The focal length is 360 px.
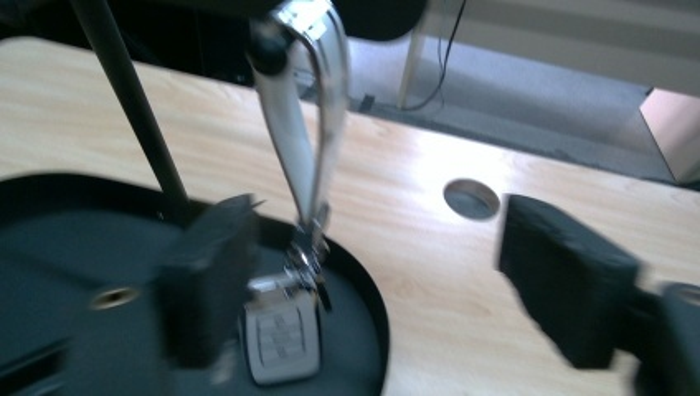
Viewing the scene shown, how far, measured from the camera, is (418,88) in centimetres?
175.9

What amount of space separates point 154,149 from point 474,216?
240 mm

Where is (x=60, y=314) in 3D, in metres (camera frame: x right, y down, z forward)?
(-0.172, 0.069, 0.211)

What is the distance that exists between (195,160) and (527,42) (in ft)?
4.353

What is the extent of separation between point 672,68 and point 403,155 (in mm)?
1368

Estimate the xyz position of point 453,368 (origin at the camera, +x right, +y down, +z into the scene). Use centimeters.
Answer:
(6.2, 10.3, 21.4)

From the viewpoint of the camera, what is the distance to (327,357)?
0.209 m

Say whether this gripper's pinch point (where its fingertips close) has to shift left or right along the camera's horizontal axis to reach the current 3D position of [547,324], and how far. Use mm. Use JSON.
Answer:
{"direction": "right", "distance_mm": 33}

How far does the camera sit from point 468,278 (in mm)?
258

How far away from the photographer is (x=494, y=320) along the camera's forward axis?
23.7 centimetres

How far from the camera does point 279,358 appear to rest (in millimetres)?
184

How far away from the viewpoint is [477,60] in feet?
6.624

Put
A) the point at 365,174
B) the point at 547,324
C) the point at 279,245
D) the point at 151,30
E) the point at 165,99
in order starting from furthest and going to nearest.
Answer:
the point at 151,30 > the point at 165,99 > the point at 365,174 > the point at 279,245 > the point at 547,324

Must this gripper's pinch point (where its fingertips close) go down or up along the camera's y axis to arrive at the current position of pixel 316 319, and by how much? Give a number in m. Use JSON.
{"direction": "down", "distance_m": 0.054}

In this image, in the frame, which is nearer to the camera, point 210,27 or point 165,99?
point 165,99

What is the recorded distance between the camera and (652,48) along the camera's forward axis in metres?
1.157

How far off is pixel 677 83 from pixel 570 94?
671 mm

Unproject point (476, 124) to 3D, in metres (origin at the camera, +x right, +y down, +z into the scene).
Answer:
(0.565, -0.325, 1.594)

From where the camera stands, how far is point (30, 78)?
381 millimetres

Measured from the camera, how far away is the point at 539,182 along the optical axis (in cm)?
33.6

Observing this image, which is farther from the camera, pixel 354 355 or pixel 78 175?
pixel 78 175

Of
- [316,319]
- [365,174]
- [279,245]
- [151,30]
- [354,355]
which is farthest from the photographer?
[151,30]

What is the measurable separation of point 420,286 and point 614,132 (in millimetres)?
1871

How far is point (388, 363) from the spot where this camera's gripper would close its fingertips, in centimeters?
11.7

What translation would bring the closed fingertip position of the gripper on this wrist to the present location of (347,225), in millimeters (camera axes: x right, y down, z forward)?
(-10, 15, 170)

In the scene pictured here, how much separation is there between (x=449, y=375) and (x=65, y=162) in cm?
34.2
